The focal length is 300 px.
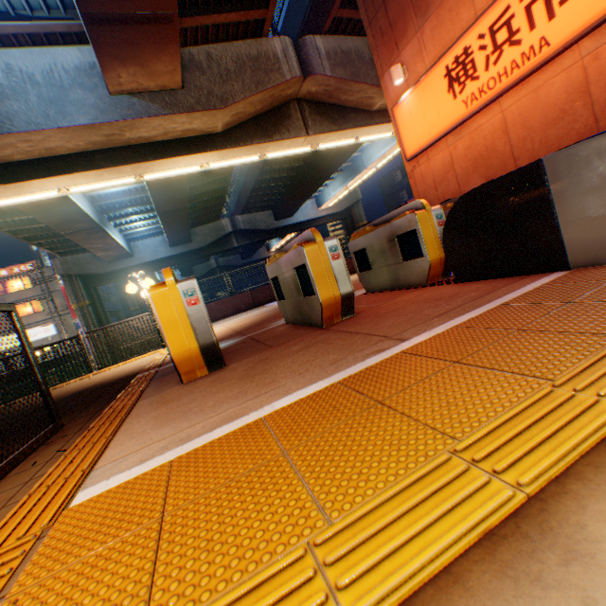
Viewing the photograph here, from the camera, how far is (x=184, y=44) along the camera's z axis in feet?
33.2

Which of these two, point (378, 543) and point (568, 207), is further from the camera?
point (568, 207)

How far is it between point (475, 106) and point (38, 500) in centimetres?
946

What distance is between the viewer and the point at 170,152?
10.8 m

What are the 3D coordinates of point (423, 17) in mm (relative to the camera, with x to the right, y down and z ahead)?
(3041, -7192, 7633)

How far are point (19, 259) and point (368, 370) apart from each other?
78.7 metres

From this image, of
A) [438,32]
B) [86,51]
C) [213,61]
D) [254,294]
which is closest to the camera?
[438,32]

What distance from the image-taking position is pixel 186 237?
92.0 ft

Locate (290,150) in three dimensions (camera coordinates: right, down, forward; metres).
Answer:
(-0.56, -6.69, 13.25)

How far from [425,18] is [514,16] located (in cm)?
259

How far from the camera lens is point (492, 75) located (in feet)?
21.3

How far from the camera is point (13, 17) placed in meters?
7.60

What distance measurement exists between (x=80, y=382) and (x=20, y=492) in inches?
256

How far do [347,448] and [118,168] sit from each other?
12.3 metres

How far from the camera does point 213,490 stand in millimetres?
1160

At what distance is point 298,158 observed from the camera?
22812mm

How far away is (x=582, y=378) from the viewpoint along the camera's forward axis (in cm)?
111

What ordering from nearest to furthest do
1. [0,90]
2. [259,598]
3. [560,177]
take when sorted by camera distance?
[259,598] → [560,177] → [0,90]

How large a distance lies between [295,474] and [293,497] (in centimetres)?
11

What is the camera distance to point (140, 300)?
5328 cm

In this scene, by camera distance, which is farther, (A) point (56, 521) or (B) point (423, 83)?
(B) point (423, 83)

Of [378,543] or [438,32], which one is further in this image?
[438,32]

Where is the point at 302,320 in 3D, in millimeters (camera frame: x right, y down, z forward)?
(-7, 260, 4492)
